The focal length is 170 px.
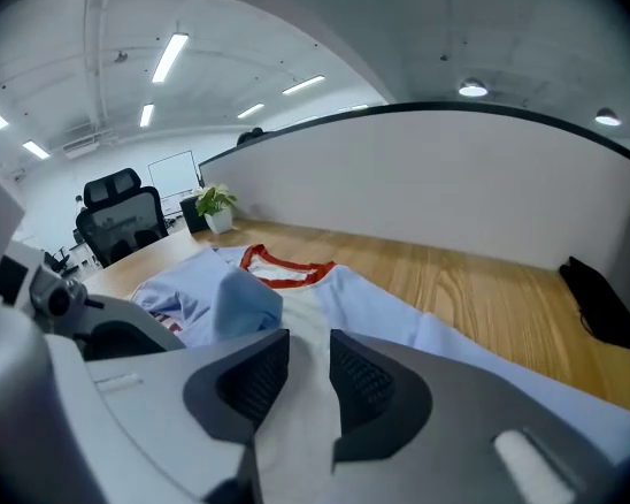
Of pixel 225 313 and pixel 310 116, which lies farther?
pixel 310 116

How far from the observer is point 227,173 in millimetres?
542

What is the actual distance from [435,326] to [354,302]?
0.093 metres

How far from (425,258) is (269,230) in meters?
0.372

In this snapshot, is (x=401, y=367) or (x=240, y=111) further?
(x=240, y=111)

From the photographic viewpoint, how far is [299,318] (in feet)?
0.611

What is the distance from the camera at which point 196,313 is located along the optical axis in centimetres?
19.5

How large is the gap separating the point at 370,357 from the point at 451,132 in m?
0.318

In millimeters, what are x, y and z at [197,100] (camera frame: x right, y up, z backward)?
(-3308, 4225, -3301)

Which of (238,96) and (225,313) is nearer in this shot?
(225,313)

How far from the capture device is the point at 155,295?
0.762 ft

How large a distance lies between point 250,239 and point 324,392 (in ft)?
1.244

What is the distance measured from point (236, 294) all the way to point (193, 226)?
0.541 meters

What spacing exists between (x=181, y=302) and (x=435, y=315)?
333 millimetres

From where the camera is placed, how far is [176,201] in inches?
130.96

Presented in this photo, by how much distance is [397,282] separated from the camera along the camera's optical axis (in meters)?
0.227

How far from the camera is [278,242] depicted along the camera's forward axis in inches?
15.33

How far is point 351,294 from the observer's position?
21.5 centimetres

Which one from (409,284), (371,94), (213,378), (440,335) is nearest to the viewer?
(213,378)

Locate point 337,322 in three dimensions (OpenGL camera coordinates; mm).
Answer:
(24, -75, -176)

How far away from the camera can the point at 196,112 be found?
366.1cm

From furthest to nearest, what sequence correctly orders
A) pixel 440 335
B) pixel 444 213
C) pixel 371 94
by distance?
pixel 371 94
pixel 444 213
pixel 440 335

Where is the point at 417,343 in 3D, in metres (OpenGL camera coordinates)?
(0.095, -0.085, -0.137)
